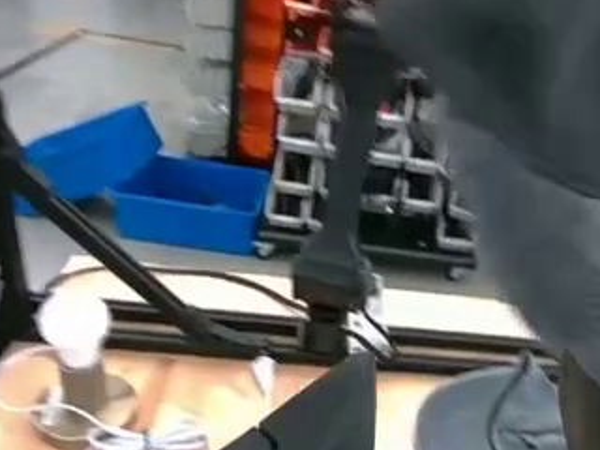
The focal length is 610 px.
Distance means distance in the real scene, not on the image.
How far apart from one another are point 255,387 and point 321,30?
1944mm

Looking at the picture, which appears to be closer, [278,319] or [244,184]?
[278,319]

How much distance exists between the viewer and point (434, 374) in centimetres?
76.2

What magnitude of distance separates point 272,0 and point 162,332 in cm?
209.1

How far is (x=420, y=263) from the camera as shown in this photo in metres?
2.544

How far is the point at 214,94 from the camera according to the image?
2.942m

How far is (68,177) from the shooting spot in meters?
2.493

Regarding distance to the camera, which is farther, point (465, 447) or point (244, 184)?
point (244, 184)

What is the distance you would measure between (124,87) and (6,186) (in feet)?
11.399

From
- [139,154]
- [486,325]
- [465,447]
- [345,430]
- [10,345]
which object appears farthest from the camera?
[139,154]

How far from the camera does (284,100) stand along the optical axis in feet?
7.963

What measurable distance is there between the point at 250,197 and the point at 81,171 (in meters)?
0.654

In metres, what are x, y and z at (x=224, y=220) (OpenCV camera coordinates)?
(-0.284, -0.014, 2.477)

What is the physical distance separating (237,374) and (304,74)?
1932mm

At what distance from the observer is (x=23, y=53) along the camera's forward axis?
4.220 metres

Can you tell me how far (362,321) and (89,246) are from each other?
0.345 m

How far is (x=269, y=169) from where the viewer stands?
9.301ft

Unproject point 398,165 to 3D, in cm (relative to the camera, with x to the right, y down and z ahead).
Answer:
(39.9, -23.5, 241.4)

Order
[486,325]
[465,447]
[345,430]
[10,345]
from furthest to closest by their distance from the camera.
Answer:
[486,325]
[10,345]
[465,447]
[345,430]

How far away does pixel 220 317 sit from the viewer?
79.7 cm

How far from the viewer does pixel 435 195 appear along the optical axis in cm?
244.1

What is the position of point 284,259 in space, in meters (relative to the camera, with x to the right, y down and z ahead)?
(-0.056, 0.148, 2.594)

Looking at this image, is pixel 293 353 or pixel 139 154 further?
pixel 139 154
